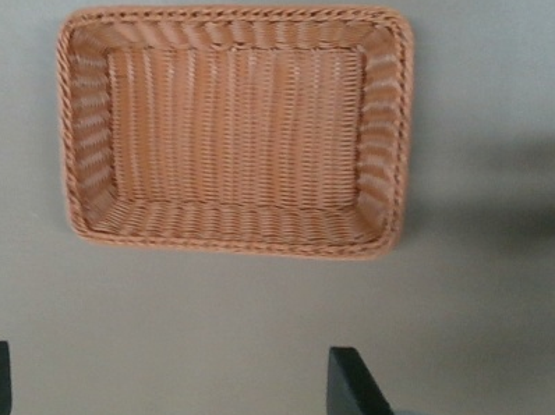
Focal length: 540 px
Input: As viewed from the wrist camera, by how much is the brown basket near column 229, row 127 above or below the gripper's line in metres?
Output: Up by 0.073 metres.
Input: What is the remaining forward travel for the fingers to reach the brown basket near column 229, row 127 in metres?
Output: About 0.435 metres.
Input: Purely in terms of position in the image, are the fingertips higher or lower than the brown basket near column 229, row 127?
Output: Lower.
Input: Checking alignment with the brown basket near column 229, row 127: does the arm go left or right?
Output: Right.
